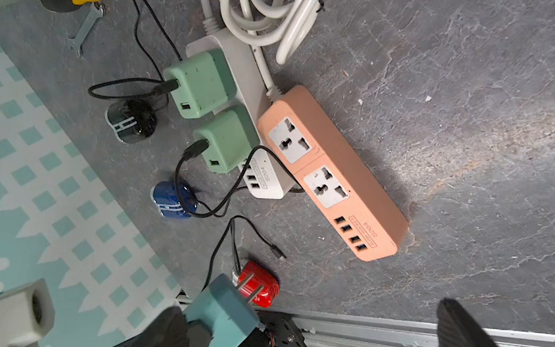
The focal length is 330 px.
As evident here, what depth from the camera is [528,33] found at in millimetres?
171

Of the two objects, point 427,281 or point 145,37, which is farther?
point 145,37

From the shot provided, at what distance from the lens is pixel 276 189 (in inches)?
13.26

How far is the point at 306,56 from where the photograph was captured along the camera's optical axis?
0.877 ft

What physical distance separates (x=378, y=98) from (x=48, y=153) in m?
0.76

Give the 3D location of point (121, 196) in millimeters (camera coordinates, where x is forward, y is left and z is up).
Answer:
(713, 314, -40)

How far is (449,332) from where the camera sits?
8.7cm

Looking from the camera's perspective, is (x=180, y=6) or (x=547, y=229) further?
(x=180, y=6)

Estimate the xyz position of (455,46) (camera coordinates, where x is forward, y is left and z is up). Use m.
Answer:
(0.197, -0.115, 0.076)

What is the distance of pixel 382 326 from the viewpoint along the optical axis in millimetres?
411

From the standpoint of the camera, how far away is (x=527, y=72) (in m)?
0.18

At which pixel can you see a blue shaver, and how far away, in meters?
(173, 200), 0.498 meters

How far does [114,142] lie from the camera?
59.1cm

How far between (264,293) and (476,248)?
0.30 meters

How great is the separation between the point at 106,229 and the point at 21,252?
0.482 ft

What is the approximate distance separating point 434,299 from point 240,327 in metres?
0.20

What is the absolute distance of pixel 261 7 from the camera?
0.24 m

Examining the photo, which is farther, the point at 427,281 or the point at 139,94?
the point at 139,94
